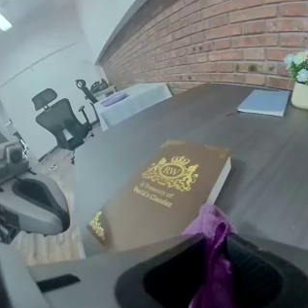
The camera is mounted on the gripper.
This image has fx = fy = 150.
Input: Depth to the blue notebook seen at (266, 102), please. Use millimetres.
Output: Close to 370 mm.
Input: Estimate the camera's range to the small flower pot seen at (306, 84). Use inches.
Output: Maybe 9.6 in.
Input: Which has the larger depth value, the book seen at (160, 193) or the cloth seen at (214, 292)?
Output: The book is further.
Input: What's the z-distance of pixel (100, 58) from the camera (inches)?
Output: It's about 119.1 in away.
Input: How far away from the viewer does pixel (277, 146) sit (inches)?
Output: About 9.0 in from the camera.
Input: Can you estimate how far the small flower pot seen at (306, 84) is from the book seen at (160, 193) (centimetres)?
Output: 48.3 cm
